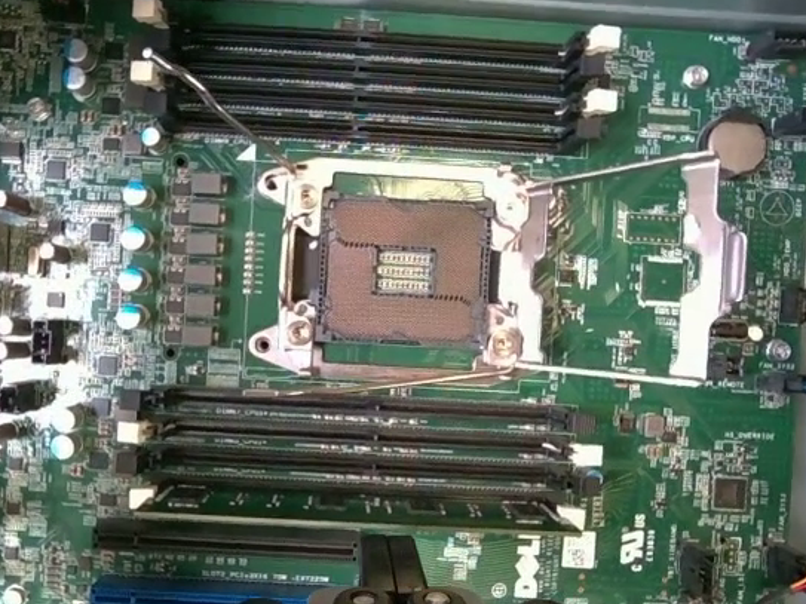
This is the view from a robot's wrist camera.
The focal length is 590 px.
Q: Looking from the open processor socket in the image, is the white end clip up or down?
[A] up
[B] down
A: [B] down
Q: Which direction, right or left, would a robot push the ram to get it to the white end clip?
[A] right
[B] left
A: [A] right
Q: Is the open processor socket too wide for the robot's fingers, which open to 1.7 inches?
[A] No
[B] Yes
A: [B] Yes
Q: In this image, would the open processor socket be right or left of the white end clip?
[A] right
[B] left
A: [B] left
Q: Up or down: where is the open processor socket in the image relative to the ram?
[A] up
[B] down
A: [A] up
